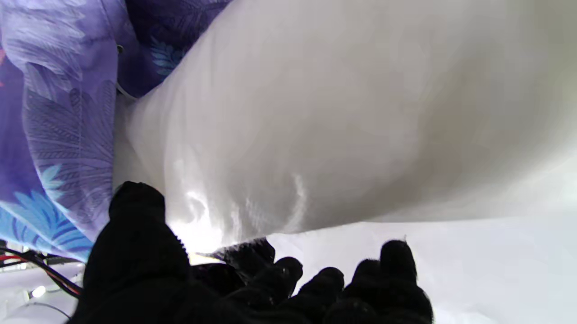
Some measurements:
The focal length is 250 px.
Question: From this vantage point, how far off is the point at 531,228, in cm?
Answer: Its depth is about 36.8 centimeters.

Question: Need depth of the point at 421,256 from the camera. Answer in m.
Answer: I'd estimate 0.480 meters.

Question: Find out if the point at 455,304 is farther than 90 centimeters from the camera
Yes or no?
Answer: no

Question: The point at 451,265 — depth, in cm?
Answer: It's roughly 44.0 centimeters from the lens.

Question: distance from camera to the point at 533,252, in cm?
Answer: The point at 533,252 sits about 36.2 centimeters away.

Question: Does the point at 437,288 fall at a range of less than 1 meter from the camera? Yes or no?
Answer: yes

